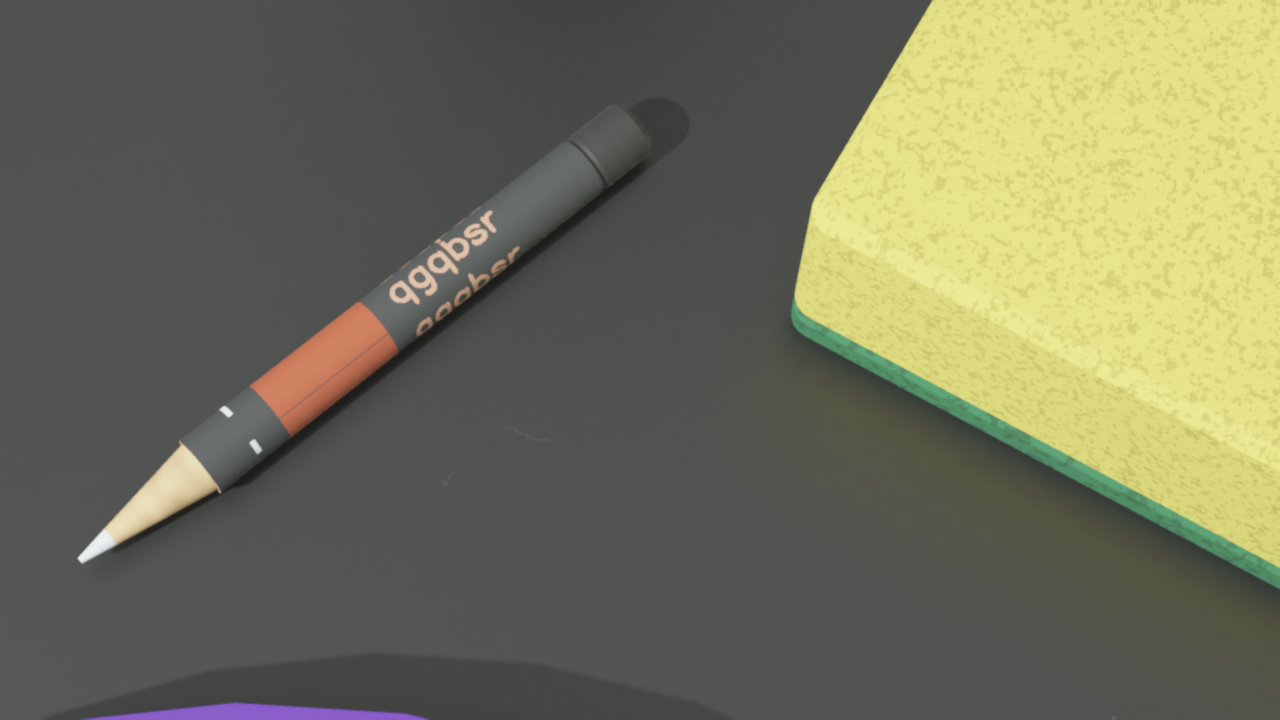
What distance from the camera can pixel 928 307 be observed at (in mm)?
307

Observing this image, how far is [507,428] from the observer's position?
33.3cm

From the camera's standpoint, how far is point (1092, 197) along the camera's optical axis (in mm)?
304

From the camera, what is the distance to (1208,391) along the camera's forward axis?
29.6 centimetres

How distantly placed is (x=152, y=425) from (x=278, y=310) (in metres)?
0.023

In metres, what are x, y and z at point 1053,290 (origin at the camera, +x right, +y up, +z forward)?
(0.050, 0.008, 0.300)

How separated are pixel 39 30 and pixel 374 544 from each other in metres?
0.090

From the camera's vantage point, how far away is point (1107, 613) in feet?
1.069

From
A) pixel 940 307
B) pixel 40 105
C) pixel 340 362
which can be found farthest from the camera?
pixel 40 105

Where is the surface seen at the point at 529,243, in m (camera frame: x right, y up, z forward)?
(-0.015, 0.016, 0.337)

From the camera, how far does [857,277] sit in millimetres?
311

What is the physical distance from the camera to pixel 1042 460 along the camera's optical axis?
0.331m

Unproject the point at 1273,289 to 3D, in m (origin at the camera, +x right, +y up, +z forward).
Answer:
(0.076, 0.009, 0.301)

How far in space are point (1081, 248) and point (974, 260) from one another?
1.3 cm

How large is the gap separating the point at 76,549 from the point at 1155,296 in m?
0.142

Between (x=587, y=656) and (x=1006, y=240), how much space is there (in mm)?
76

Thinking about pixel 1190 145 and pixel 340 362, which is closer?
pixel 1190 145

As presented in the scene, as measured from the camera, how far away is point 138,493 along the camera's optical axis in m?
0.323

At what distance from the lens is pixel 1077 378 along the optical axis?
0.302m

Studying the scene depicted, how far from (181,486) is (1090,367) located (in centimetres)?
11.7

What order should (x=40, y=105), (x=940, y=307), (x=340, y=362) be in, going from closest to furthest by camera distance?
(x=940, y=307) → (x=340, y=362) → (x=40, y=105)

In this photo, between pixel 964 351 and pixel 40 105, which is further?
pixel 40 105
